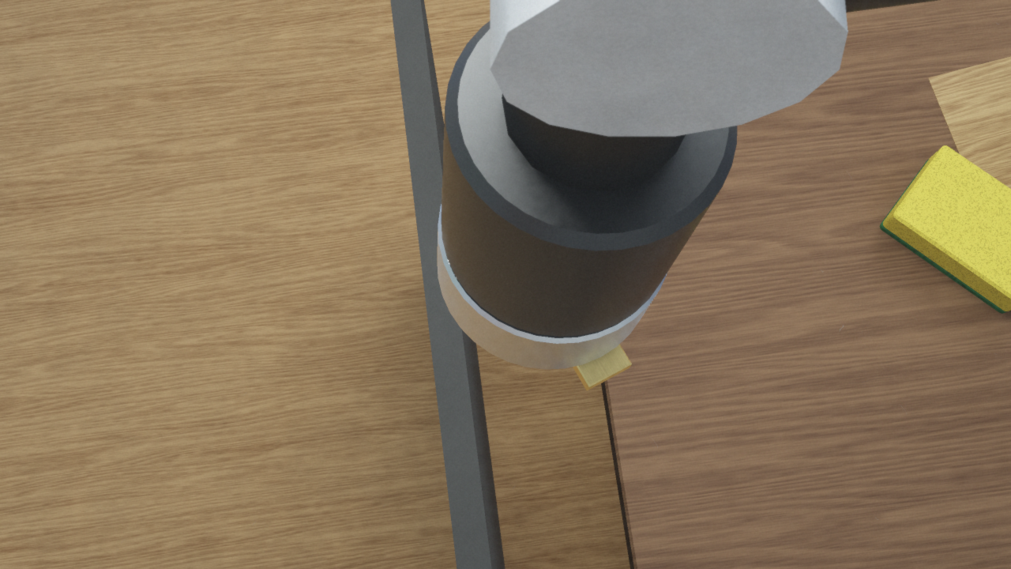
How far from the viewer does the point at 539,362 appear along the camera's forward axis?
0.318 metres

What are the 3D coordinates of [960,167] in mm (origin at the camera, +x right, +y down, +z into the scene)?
(340, -87, 741)

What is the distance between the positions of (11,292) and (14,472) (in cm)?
26.3

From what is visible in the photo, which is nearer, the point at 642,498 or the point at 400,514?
the point at 642,498

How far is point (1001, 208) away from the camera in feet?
2.403

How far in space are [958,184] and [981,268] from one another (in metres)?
0.065

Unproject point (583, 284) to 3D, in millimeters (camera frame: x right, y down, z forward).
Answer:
(20, 0, 251)

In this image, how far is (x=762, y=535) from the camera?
2.319ft

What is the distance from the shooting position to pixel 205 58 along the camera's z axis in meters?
1.540

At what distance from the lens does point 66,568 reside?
1.352 metres

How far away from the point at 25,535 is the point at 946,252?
1228 mm

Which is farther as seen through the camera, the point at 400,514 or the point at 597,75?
the point at 400,514

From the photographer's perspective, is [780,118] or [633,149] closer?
[633,149]

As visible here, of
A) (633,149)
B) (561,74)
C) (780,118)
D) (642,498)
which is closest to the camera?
(561,74)

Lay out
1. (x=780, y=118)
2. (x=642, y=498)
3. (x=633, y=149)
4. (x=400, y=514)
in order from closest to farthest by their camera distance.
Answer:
1. (x=633, y=149)
2. (x=642, y=498)
3. (x=780, y=118)
4. (x=400, y=514)

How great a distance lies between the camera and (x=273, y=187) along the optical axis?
4.877 ft

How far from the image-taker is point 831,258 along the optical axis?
29.80 inches

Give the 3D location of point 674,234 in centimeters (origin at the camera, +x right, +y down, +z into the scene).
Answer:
(4.0, -1.2, 23.5)

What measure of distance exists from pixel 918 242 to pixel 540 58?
65.0 centimetres

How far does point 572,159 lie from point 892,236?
0.607 meters

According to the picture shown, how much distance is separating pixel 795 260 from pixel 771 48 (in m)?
0.624

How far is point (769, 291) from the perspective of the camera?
751mm

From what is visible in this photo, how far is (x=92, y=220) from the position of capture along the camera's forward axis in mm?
1475
